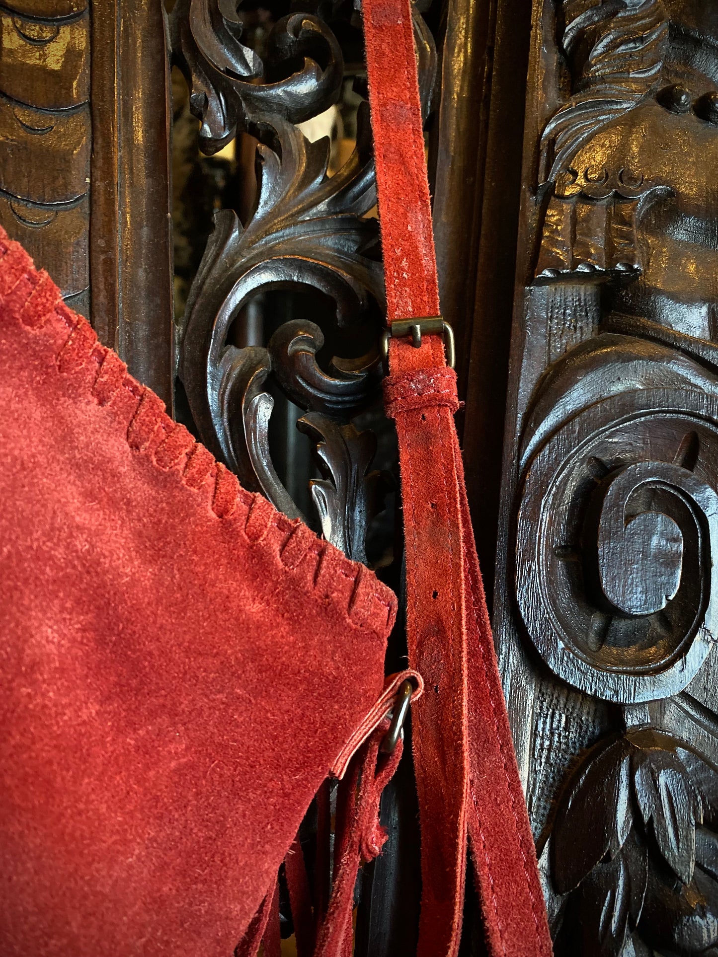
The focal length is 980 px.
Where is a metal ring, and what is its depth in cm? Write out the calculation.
Pixel: (398, 717)
Edges: (387, 753), (409, 681)
Size in the image = √((409 - 387)² + (753 - 681)²) = 75 px
Physical size ≈ 2.9 cm
Depth = focal length × physical size / size in the image = 980 × 2.9 / 75 = 37.9 cm
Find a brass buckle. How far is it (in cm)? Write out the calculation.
Pixel: (417, 333)
Edges: (384, 331), (453, 338)
Size in the image = √((453 - 384)² + (338 - 331)²) = 69 px
Physical size ≈ 2.9 cm
Depth = focal length × physical size / size in the image = 980 × 2.9 / 69 = 41.2 cm
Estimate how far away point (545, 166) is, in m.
0.430
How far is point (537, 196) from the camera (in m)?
0.432
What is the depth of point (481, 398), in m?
0.441
